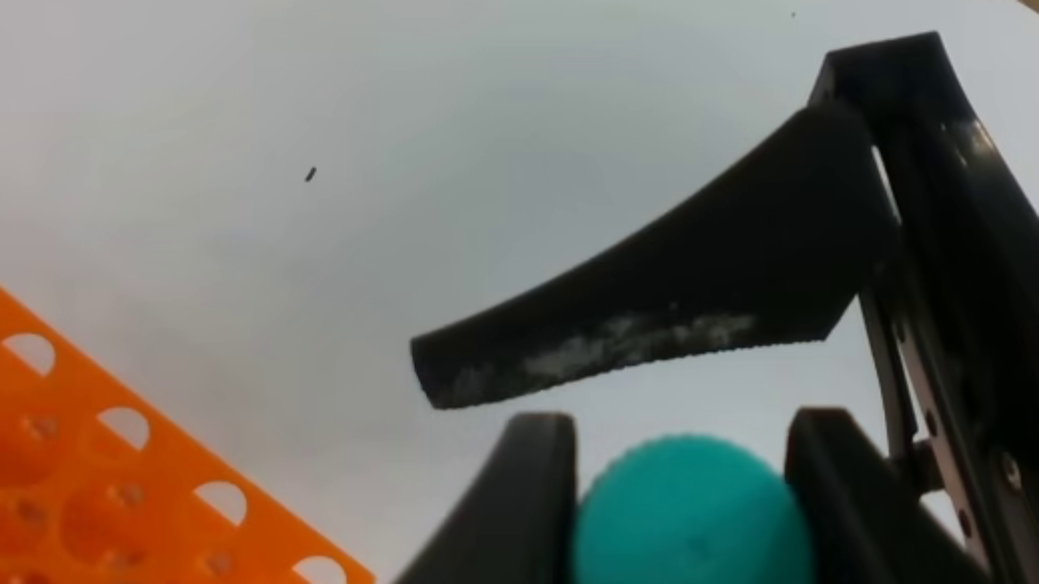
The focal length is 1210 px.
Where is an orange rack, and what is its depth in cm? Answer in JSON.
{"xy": [115, 535], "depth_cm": 33.2}
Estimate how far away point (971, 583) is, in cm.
8.0
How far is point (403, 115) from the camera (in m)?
0.466
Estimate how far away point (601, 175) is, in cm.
46.7
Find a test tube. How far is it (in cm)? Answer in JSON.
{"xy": [693, 557], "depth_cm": 9.5}
